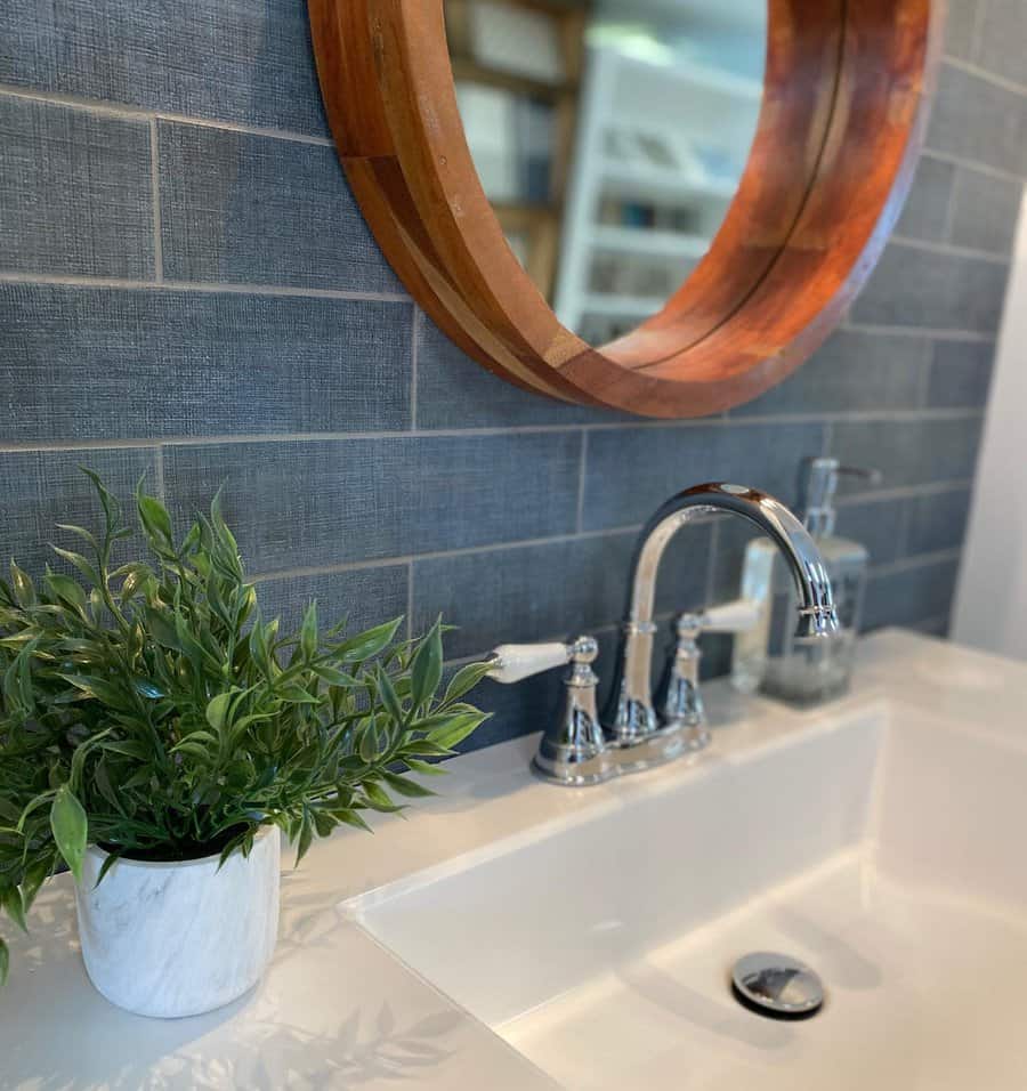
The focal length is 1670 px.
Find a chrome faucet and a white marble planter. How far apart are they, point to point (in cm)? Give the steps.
Chrome faucet: pixel (631, 686), depth ≈ 106.2 cm
White marble planter: pixel (180, 929), depth ≈ 79.7 cm
Gap in the image plane ≈ 25.2 cm
Depth gap = 106.2 - 79.7 = 26.5 cm
Straight-line distance = sqrt(gap in the image plane^2 + depth gap^2) = sqrt(25.2^2 + 26.5^2) = 36.6 cm
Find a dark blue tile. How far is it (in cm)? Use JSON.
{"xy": [380, 494], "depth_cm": 97.7}
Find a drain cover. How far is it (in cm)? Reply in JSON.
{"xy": [777, 986], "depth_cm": 102.0}
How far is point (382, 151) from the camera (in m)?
0.897
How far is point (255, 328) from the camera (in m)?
0.906
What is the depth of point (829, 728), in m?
1.150
